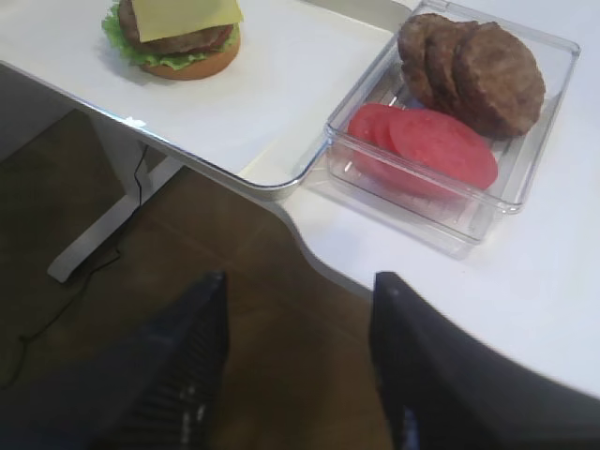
Seen from the camera, pixel [0, 307] lies at a depth of 107.5cm.
Pixel [496, 262] sits 30.5cm from the camera.
Pixel [161, 228] sits 121.4cm from the camera.
The Euclidean distance from pixel [161, 228] to pixel [13, 339] measures 40.8cm.
